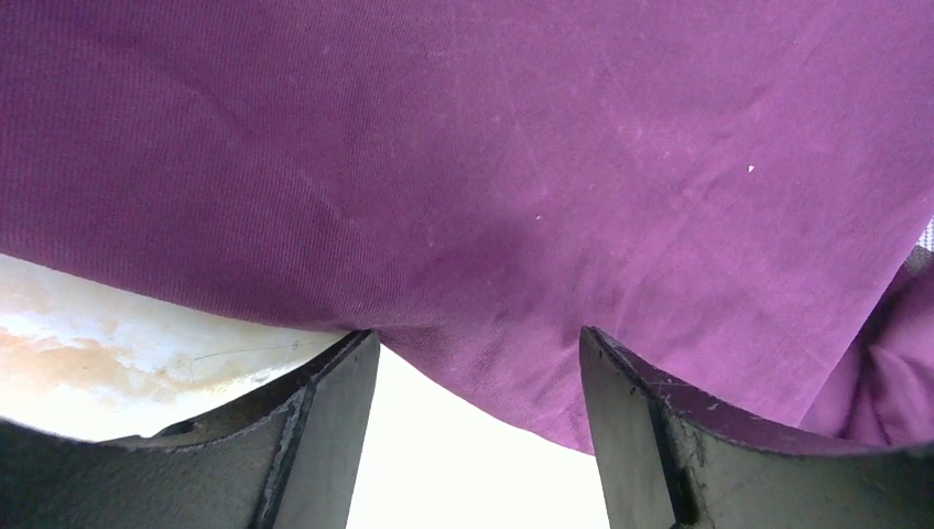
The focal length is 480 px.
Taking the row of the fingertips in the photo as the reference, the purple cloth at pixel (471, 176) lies above it.
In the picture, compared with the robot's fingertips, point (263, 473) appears lower.
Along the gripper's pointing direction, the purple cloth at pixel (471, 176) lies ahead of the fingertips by 3.5 centimetres.
